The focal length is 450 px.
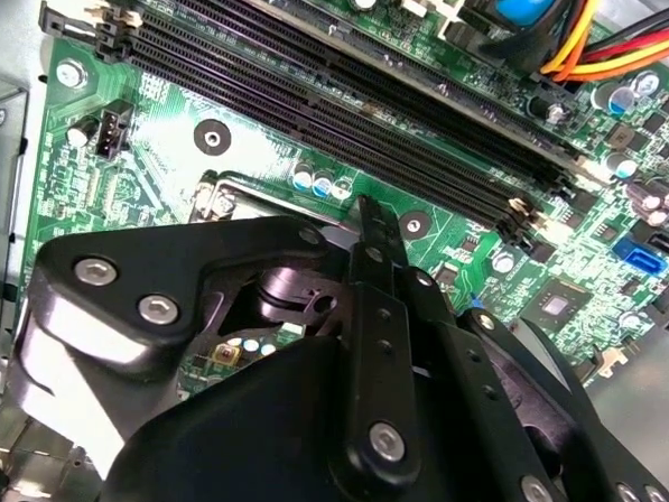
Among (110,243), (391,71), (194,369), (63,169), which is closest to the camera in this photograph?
(110,243)

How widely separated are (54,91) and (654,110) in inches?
7.37

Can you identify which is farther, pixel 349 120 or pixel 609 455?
pixel 349 120

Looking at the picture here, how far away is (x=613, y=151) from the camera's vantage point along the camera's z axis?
0.479 feet

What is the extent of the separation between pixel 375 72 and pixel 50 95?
3.86 inches

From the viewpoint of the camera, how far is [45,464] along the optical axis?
0.575ft

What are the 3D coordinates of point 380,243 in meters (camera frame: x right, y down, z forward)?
(0.014, -0.002, 0.134)

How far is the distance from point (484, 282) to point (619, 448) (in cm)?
8.6

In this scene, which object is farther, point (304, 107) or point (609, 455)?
point (304, 107)

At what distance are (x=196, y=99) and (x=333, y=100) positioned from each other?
42 millimetres

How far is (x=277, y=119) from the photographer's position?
0.14m

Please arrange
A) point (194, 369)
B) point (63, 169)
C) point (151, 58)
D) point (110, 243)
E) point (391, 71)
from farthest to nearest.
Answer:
point (194, 369), point (63, 169), point (151, 58), point (391, 71), point (110, 243)

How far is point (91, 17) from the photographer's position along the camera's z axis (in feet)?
0.36

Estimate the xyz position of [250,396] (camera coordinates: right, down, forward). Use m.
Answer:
(-0.013, 0.023, 0.070)

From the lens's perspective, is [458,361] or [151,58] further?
[151,58]

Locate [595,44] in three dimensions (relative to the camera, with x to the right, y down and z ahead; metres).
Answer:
(0.060, -0.048, 0.102)

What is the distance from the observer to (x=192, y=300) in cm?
7.6

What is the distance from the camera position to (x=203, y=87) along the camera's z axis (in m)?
0.13

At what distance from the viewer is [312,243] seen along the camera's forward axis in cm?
11.3

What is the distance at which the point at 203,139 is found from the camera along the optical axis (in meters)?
0.14

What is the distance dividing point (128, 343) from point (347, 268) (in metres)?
0.06

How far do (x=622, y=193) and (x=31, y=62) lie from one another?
0.20 meters

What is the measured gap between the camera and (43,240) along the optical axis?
0.524 ft
